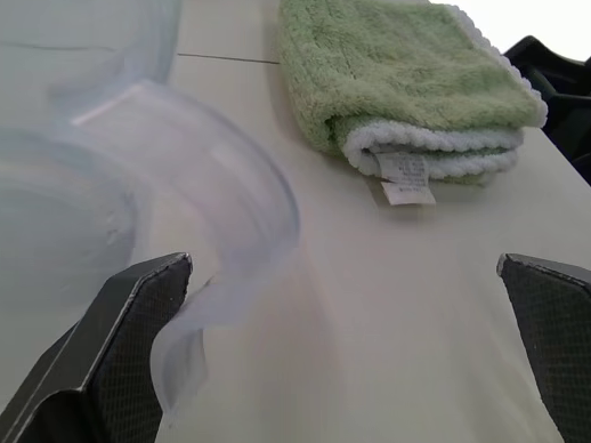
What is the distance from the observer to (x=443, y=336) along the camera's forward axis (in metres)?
0.175

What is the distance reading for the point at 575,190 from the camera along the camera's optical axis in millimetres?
283

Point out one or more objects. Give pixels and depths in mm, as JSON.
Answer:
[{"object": "green cloth", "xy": [396, 82], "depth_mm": 246}]

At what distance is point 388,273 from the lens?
187 mm

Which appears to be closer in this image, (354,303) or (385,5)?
(354,303)

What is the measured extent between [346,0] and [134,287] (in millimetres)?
267

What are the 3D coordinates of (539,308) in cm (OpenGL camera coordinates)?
(4.5, -1.6, -8.6)

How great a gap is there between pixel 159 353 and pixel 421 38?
0.916ft

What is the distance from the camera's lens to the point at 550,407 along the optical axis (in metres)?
0.081

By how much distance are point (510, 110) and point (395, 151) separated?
0.212 ft

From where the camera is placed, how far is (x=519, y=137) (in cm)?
24.6

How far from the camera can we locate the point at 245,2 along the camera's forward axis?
293mm

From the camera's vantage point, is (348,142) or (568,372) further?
(348,142)

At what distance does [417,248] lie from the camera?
0.670 ft

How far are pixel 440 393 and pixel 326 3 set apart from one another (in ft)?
0.744

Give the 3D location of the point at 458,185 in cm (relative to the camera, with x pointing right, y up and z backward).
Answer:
(8.7, 1.9, -24.9)

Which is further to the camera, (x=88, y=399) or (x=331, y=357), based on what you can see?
(x=331, y=357)

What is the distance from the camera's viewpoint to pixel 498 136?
0.239 metres
